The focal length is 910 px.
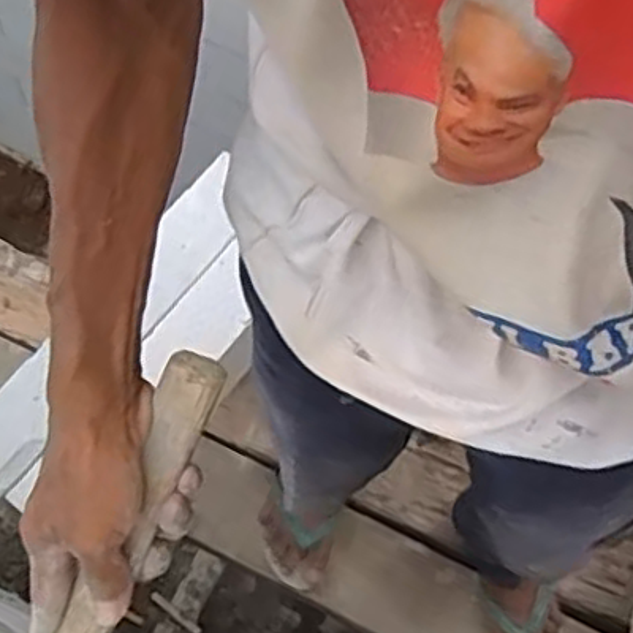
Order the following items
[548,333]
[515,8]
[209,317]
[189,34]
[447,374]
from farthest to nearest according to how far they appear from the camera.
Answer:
[209,317], [189,34], [447,374], [548,333], [515,8]

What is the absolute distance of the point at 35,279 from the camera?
147.5 centimetres

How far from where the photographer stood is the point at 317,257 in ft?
1.452

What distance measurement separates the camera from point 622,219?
309 mm

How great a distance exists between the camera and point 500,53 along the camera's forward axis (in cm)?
26.5

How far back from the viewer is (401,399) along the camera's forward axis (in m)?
0.448

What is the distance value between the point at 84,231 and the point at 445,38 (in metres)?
0.243

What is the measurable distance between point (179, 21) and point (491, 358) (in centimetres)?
23.1

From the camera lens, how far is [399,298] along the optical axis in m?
0.430

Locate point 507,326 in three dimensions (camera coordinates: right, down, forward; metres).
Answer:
(0.074, 0.004, 0.359)

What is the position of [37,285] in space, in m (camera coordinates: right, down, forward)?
(-0.457, -0.050, 1.466)

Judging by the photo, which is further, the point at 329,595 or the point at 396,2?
the point at 329,595

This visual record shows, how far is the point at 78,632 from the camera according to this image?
1.776 ft

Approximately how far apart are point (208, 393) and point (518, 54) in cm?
30.2

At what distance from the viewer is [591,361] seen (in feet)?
1.148

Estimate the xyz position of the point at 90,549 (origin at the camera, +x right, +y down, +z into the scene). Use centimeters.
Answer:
(-12.4, 12.9, 49.1)

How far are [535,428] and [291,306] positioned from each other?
13.8 centimetres

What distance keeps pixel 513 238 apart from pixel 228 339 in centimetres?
92.9

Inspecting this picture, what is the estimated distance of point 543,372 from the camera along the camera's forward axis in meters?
0.407

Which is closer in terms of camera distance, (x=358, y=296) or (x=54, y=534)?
(x=358, y=296)

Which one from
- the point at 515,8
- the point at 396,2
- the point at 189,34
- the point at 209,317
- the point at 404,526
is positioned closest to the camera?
the point at 515,8

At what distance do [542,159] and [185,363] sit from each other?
0.853 ft
